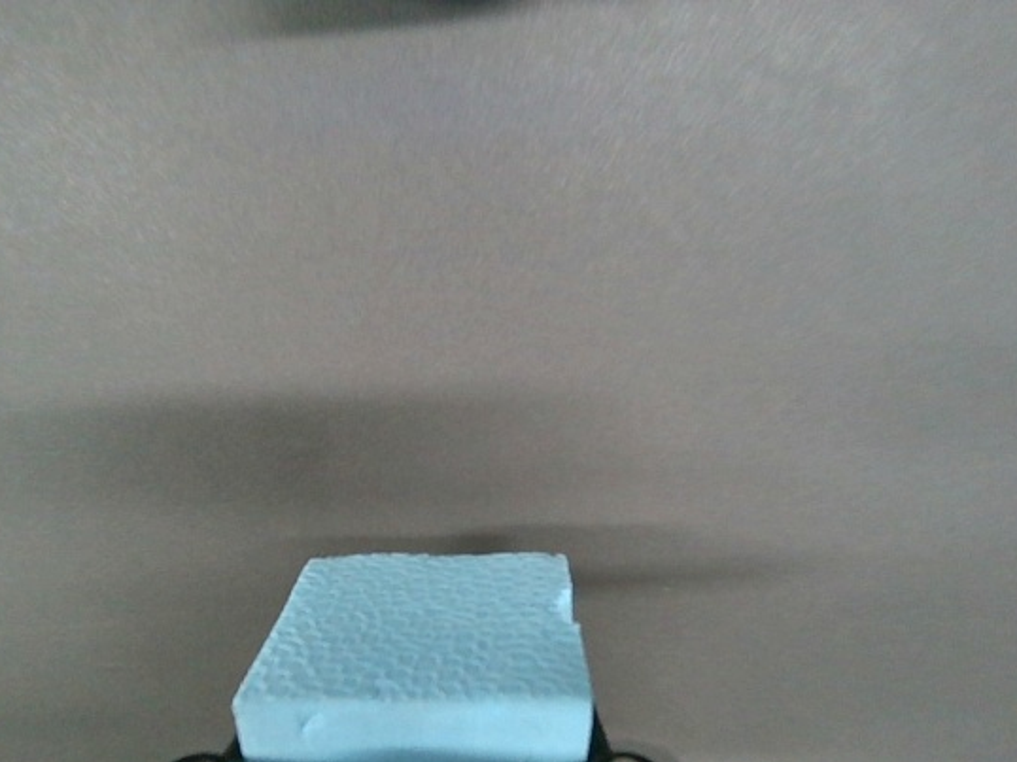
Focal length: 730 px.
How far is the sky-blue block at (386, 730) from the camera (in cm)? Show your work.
True span ~ 5.7 cm
Opposite edges: (239, 730), (590, 730)
Apparent span = 590 - 239 = 351 px
Depth = focal length * true span / apparent span = 730 * 5.7 / 351 = 11.9 cm
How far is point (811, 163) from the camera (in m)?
0.182
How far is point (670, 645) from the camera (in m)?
0.219
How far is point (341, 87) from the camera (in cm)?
18.4
